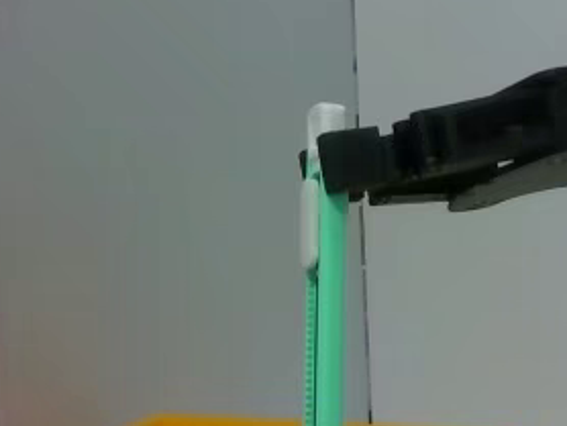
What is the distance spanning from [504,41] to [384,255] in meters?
0.170

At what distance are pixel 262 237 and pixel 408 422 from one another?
206mm

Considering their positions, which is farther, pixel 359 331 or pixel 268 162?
pixel 359 331

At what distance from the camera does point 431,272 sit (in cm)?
87.8

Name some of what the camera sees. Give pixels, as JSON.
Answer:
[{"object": "art knife", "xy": [325, 316]}]

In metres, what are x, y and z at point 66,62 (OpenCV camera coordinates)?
(-0.106, -0.074, 0.603)

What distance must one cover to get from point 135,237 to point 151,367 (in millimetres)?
71

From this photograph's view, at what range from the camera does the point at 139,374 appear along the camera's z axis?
652 mm

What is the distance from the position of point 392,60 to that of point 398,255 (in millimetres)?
139

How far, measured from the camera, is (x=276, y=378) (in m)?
0.783

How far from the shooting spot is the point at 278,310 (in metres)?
0.788

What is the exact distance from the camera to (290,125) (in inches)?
31.86

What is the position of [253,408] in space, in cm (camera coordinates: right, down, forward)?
(-1.8, 12.0, 75.6)

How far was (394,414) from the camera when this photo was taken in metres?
0.895

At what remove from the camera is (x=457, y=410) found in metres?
0.876

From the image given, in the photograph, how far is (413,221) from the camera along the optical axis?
881 millimetres

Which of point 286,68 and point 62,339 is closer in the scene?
point 62,339

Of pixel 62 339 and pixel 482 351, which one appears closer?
pixel 62 339
